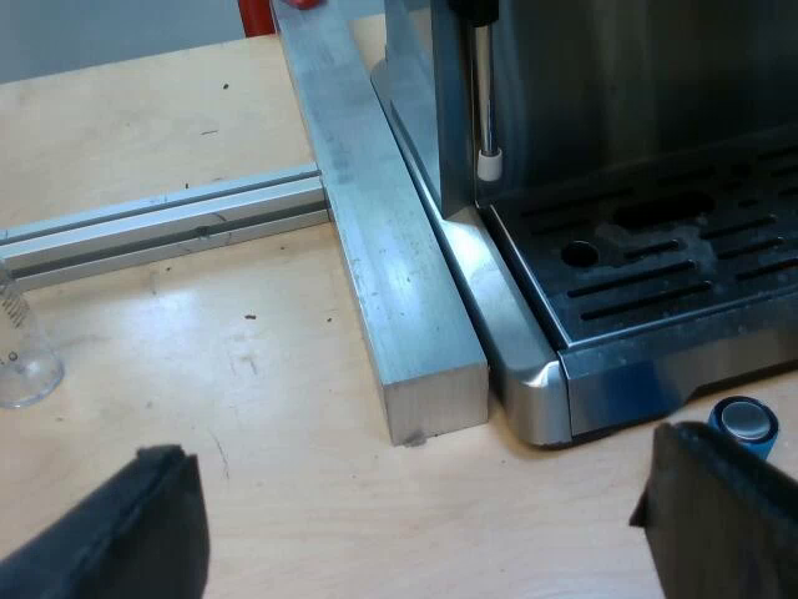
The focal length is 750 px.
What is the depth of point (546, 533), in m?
0.35
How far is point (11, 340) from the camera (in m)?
0.40
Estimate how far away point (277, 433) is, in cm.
39.9
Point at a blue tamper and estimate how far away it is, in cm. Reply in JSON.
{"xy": [746, 426], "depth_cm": 29.8}
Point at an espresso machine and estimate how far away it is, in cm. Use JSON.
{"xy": [648, 287], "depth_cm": 36.8}
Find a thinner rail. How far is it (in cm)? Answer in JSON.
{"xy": [176, 224], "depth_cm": 48.3}
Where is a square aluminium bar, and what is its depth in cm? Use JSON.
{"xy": [374, 238], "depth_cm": 41.8}
